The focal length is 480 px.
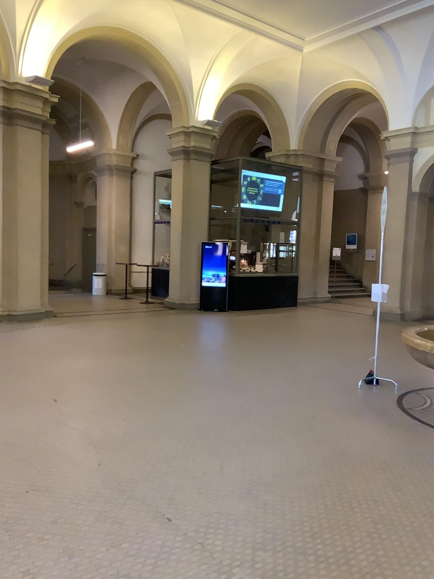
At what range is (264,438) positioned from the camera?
4160mm

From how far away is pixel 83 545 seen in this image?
2600 mm

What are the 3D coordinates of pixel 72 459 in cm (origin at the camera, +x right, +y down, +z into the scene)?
(-108, 132, 361)

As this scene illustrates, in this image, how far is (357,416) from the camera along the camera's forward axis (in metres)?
4.78

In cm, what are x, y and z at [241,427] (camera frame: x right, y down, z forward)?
(24, 132, 440)

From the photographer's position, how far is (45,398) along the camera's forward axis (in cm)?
492

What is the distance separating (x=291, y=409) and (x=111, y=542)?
2.66 metres

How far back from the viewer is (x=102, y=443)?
154 inches

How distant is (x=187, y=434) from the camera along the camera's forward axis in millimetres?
4184

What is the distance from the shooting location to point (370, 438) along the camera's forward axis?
423 centimetres

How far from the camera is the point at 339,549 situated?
2.64m

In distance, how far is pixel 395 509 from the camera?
310cm

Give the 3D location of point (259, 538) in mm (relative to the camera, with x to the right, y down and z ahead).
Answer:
(247, 1436, 2713)

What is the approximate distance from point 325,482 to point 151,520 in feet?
4.23
